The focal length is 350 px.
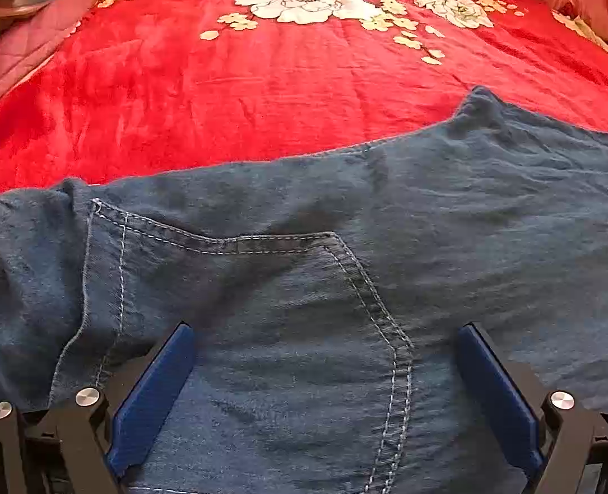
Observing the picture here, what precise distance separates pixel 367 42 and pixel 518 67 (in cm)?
15.2

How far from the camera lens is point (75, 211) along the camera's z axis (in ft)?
0.33

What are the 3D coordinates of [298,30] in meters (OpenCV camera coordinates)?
(-0.007, -0.179, 0.247)

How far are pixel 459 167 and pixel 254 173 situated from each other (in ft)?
0.29

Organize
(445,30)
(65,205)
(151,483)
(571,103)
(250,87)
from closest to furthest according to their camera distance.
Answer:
(151,483) < (65,205) < (250,87) < (571,103) < (445,30)

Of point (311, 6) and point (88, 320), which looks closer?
point (88, 320)

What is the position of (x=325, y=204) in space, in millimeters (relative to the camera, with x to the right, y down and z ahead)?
(8, -16, 127)

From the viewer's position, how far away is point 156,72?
21.4 centimetres

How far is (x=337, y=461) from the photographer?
84 mm

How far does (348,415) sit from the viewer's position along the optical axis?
0.09m

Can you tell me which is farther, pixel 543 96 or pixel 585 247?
pixel 543 96

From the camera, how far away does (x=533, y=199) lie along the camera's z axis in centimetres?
13.3

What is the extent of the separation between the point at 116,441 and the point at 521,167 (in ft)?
0.63

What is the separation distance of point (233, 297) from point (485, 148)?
135mm

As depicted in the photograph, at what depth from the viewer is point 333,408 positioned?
3.60 inches

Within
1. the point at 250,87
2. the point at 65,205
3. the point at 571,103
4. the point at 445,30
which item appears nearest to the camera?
the point at 65,205

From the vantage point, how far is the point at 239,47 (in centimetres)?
23.0

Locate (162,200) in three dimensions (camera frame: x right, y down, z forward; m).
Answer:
(-0.052, -0.017, 0.119)

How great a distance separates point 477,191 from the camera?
0.13m

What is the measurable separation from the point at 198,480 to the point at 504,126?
205mm

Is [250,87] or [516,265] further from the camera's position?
[250,87]

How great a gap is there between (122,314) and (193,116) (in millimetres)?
130

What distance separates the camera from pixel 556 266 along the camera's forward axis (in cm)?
11.3
